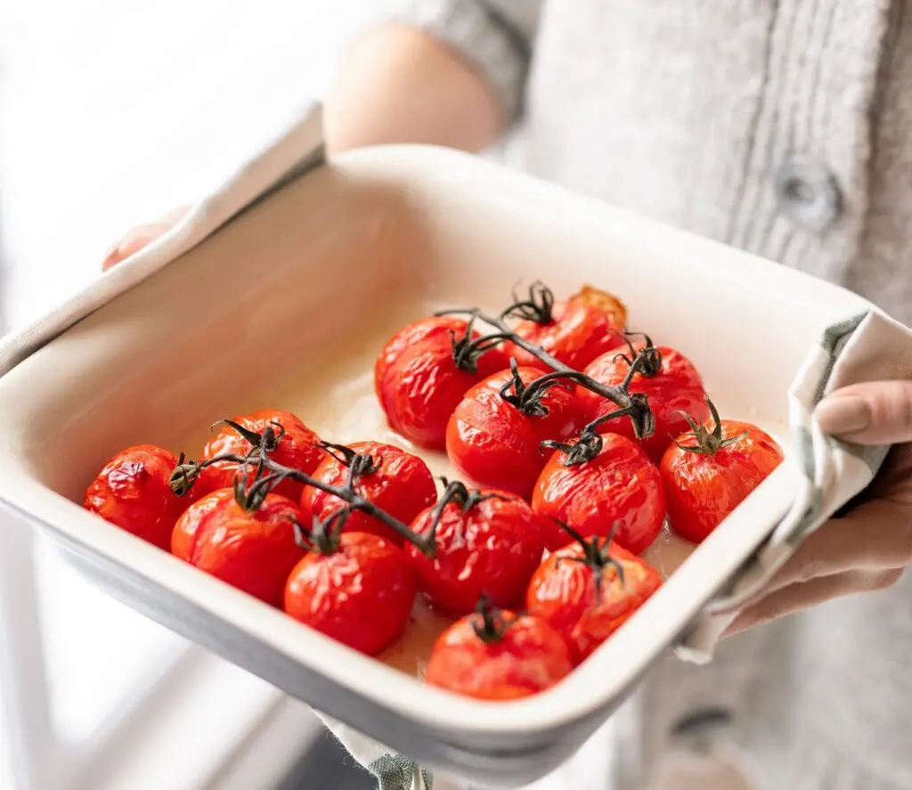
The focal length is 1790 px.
The cardigan button @ (x=807, y=193) measures 0.9 inches across.
Taking its longest dimension, the roasted cherry tomato @ (x=499, y=655) measures about 1.4 inches.
The Euclidean distance from the cardigan button @ (x=807, y=193) to the roasted cherry tomato @ (x=499, y=655) measures 10.0 inches.
